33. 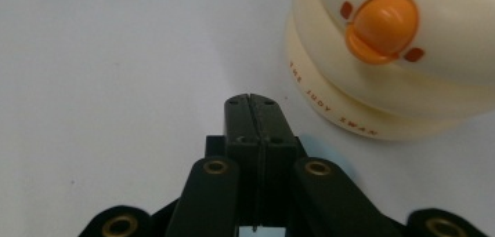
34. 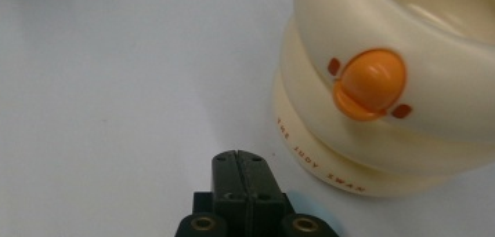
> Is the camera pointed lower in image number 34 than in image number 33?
no
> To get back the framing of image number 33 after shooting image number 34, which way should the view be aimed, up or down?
down
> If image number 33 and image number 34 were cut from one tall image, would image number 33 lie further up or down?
down
